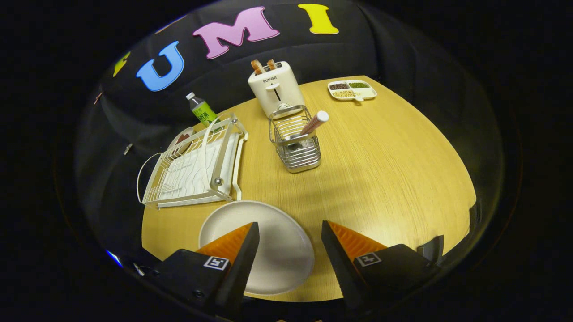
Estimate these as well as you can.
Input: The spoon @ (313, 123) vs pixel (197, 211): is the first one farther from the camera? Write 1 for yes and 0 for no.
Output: 0
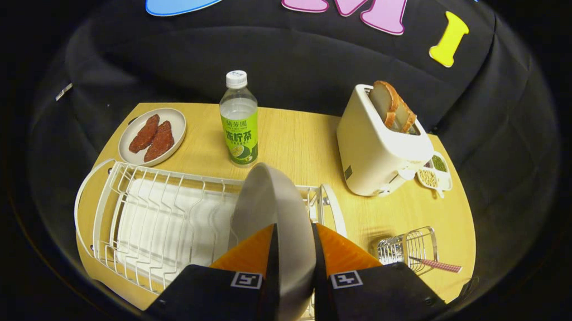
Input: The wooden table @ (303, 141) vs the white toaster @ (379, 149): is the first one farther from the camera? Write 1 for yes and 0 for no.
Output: 1
